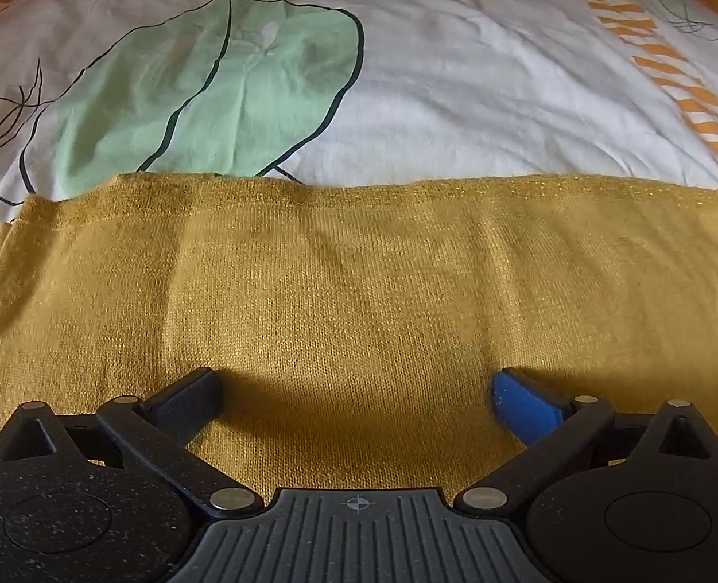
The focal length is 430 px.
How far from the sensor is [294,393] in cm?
13.0

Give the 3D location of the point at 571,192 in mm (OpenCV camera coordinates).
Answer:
(100, -46, 180)

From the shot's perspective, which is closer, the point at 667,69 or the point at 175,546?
the point at 175,546

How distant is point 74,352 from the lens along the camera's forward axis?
0.132 metres

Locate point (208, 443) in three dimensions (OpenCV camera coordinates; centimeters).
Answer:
(-4.7, 4.8, 12.1)

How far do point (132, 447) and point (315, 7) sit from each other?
1.071 feet

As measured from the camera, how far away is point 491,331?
0.141 meters

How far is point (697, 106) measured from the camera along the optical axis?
0.265 metres

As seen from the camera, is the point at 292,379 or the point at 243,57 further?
the point at 243,57

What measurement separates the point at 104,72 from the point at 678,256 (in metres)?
0.381

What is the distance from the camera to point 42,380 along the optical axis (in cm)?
12.4

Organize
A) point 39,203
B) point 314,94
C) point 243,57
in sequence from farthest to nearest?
point 243,57, point 314,94, point 39,203

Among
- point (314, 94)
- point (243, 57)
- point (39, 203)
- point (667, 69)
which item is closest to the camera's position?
point (39, 203)

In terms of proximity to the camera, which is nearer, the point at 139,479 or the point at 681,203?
the point at 139,479

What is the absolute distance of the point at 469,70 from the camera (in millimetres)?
237

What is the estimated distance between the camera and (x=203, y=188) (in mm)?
179

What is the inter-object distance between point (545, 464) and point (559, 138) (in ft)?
0.652

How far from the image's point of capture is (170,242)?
0.164 m

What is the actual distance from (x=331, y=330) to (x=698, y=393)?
15.0 cm

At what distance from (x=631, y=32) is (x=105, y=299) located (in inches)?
19.97

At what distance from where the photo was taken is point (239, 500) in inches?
2.46

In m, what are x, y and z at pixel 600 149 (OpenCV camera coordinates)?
(0.142, -0.082, 0.211)

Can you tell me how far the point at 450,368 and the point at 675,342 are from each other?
0.101 metres
